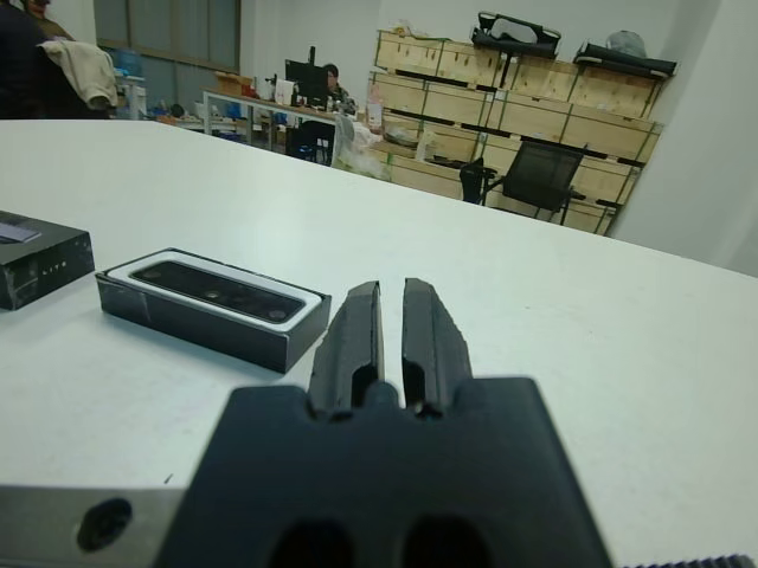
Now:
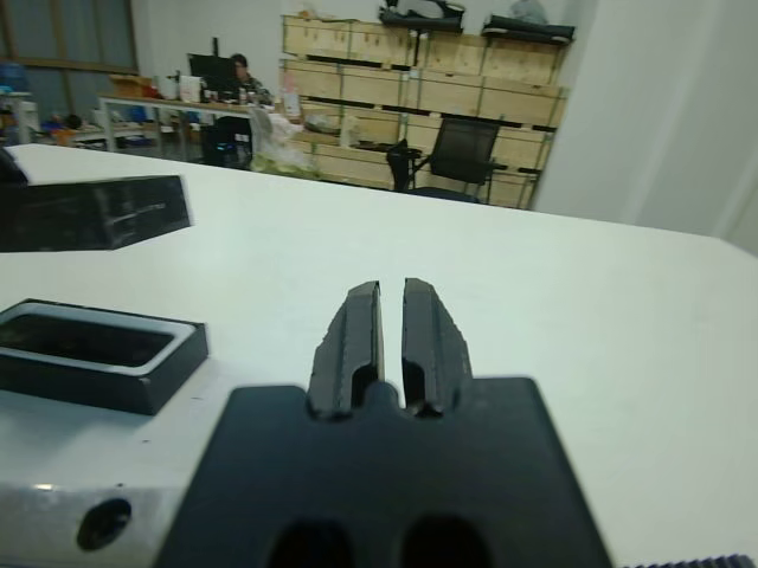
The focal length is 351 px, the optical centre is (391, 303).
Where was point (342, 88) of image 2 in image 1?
[425, 103]
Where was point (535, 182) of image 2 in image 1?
[614, 217]
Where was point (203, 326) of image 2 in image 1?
[328, 298]
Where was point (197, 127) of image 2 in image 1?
[283, 128]
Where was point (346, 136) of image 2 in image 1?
[422, 150]
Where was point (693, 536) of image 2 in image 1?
out of view
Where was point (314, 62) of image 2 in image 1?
[402, 76]
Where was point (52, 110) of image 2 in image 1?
[159, 98]
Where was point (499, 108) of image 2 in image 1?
[584, 136]
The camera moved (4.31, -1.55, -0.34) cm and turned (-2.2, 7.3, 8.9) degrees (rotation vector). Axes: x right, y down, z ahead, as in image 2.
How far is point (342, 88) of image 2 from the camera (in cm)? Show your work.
In image 1: (425, 103)
Lens distortion: small
With the camera's turn undone = (425, 103) rotated by (2.2, -7.3, -8.9) degrees = (347, 85)
Disparity in x = 347 - 342 = 5 px, too small to triangulate
Depth by eye ~ 273.0 cm
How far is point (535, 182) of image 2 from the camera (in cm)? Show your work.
In image 1: (614, 217)
Lens distortion: small
With the camera's turn undone = (614, 217) rotated by (2.2, -7.3, -8.9) degrees = (542, 180)
Disparity in x = 542 - 535 = 7 px, too small to triangulate
Depth by eye ~ 262.3 cm
